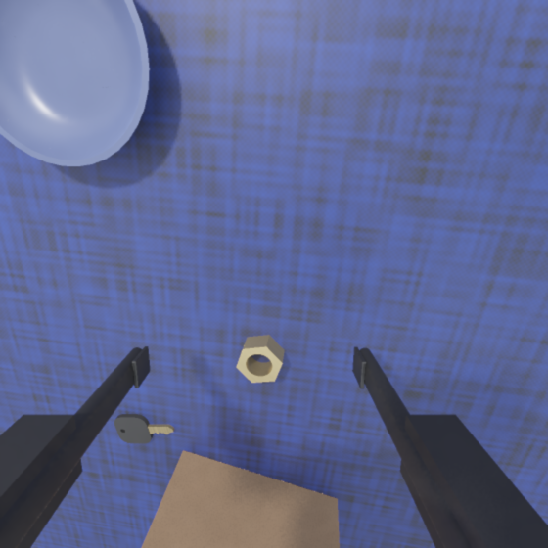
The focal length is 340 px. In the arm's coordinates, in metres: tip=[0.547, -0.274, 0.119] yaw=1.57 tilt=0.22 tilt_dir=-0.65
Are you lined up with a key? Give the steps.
Key: pixel (138, 429)
Where the gripper would land: (263, 319)
Gap right in the picture ≈ -0.097 m
Gap up in the picture ≈ -0.104 m
Picture right, in the arm's axes = (cos(yaw), sin(yaw)) = (cos(1.57), sin(1.57)) = (0.001, 1.000)
Picture up, in the arm's axes = (-sin(yaw), cos(yaw)) = (-1.000, 0.001)
Move = gap right * picture right + gap up * picture up = -0.097 * (0.001, 1.000) + (-0.104) * (-1.000, 0.001) = (0.104, -0.097) m
Goal = tip + move = (0.547, -0.274) + (0.104, -0.097) = (0.651, -0.371) m
Distance to move = sqrt(0.104^2 + (-0.097)^2) = 0.142 m
Lined up (within 0.02 m)? 0.142 >= 0.02, so no
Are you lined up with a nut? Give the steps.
Nut: pixel (256, 367)
Where the gripper would land: (263, 319)
Gap right in the picture ≈ -0.003 m
Gap up in the picture ≈ -0.033 m
Picture right, in the arm's axes = (cos(yaw), sin(yaw)) = (cos(1.57), sin(1.57)) = (0.001, 1.000)
Picture up, in the arm's axes = (-sin(yaw), cos(yaw)) = (-1.000, 0.001)
Move = gap right * picture right + gap up * picture up = -0.003 * (0.001, 1.000) + (-0.033) * (-1.000, 0.001) = (0.033, -0.003) m
Goal = tip + move = (0.547, -0.274) + (0.033, -0.003) = (0.580, -0.277) m
Distance to move = sqrt(0.033^2 + (-0.003)^2) = 0.033 m
Lined up (within 0.02 m)? 0.033 >= 0.02, so no
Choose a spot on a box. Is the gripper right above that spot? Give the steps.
Box: pixel (239, 510)
Where the gripper would land: (263, 319)
Gap right in the picture ≈ -0.013 m
Gap up in the picture ≈ -0.139 m
Picture right, in the arm's axes = (cos(yaw), sin(yaw)) = (cos(1.57), sin(1.57)) = (0.001, 1.000)
Picture up, in the arm's axes = (-sin(yaw), cos(yaw)) = (-1.000, 0.001)
Move = gap right * picture right + gap up * picture up = -0.013 * (0.001, 1.000) + (-0.139) * (-1.000, 0.001) = (0.139, -0.013) m
Goal = tip + move = (0.547, -0.274) + (0.139, -0.013) = (0.686, -0.287) m
Distance to move = sqrt(0.139^2 + (-0.013)^2) = 0.140 m
Lined up (within 0.02 m)? 0.140 >= 0.02, so no
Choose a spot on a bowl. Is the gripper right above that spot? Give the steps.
Bowl: pixel (71, 77)
Where the gripper would land: (263, 319)
Gap right in the picture ≈ -0.094 m
Gap up in the picture ≈ 0.132 m
Picture right, in the arm's axes = (cos(yaw), sin(yaw)) = (cos(1.57), sin(1.57)) = (0.001, 1.000)
Picture up, in the arm's axes = (-sin(yaw), cos(yaw)) = (-1.000, 0.001)
Move = gap right * picture right + gap up * picture up = -0.094 * (0.001, 1.000) + 0.132 * (-1.000, 0.001) = (-0.132, -0.094) m
Goal = tip + move = (0.547, -0.274) + (-0.132, -0.094) = (0.415, -0.368) m
Distance to move = sqrt((-0.132)^2 + (-0.094)^2) = 0.162 m
Lined up (within 0.02 m)? 0.162 >= 0.02, so no
